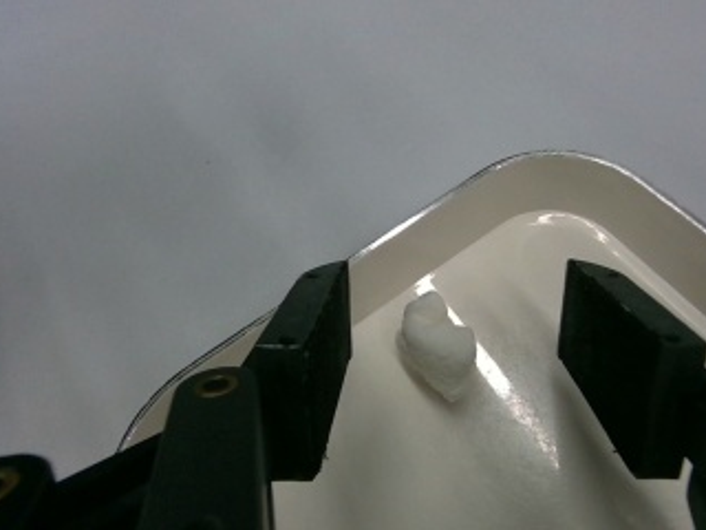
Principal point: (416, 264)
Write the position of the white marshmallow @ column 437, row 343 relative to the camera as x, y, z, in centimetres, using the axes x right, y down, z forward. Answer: (0.5, 1.7, 10.5)
